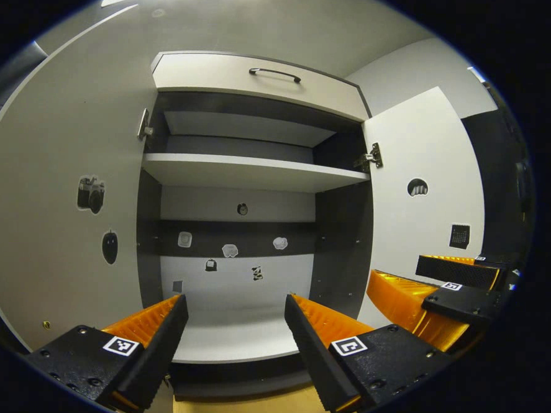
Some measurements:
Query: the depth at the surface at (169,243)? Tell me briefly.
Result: The surface at (169,243) sits about 493 millimetres away.
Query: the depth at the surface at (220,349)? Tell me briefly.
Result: The surface at (220,349) sits about 337 millimetres away.
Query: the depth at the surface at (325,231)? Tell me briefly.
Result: The surface at (325,231) sits about 577 millimetres away.
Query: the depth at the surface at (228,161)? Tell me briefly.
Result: The surface at (228,161) sits about 302 millimetres away.
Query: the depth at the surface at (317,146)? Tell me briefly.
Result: The surface at (317,146) sits about 618 millimetres away.
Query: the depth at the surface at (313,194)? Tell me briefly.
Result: The surface at (313,194) sits about 638 millimetres away.
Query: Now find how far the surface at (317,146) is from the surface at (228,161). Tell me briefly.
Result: Roughly 407 millimetres.
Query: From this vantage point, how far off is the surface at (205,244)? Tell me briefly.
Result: Approximately 526 millimetres.
